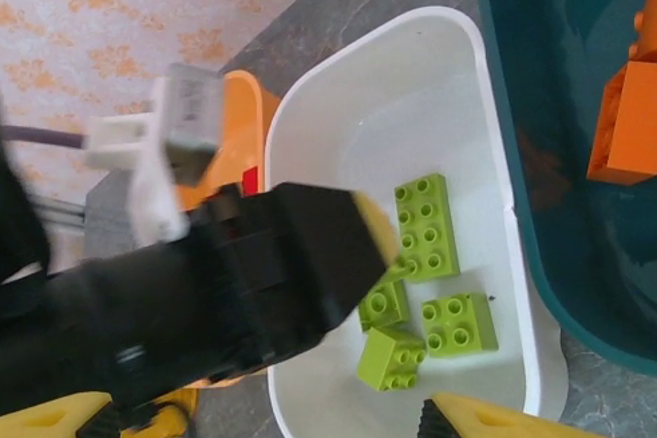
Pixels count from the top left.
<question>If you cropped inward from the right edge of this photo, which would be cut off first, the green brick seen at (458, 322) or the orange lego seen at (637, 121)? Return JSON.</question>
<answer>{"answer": "the orange lego"}</answer>
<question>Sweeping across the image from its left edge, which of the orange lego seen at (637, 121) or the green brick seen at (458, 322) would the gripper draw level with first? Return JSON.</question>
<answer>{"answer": "the green brick"}</answer>
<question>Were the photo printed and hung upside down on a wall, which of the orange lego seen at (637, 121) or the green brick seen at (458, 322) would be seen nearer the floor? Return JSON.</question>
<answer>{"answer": "the orange lego"}</answer>
